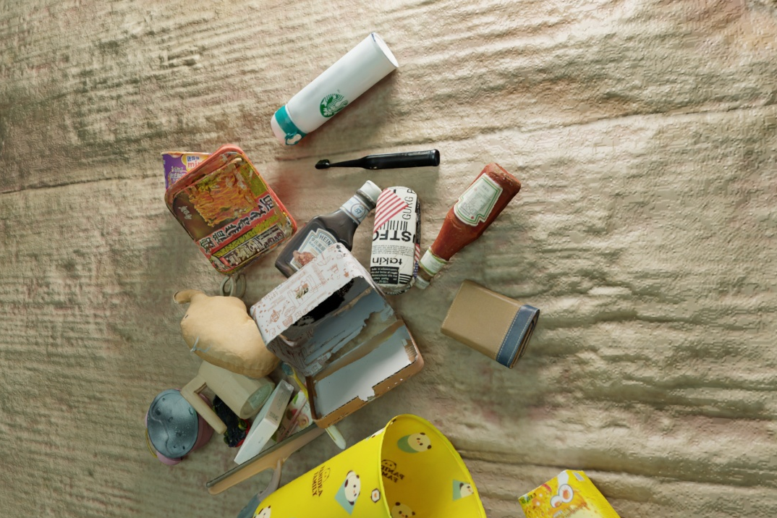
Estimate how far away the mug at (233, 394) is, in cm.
109.4
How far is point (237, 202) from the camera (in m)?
1.07
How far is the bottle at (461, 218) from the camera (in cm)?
94.6
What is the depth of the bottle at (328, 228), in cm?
101.5
